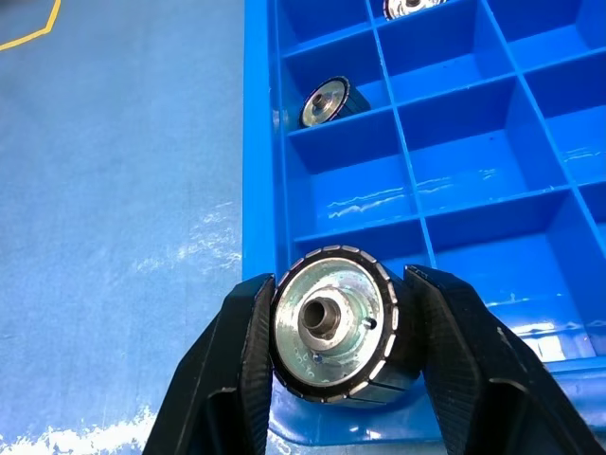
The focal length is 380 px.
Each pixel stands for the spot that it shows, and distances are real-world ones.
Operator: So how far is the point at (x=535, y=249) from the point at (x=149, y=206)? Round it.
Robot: about 21 cm
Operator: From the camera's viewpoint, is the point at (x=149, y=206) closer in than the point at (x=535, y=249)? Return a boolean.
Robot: false
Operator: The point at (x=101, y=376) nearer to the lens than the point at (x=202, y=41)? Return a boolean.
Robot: true
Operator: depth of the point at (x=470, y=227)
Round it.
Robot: about 14 cm
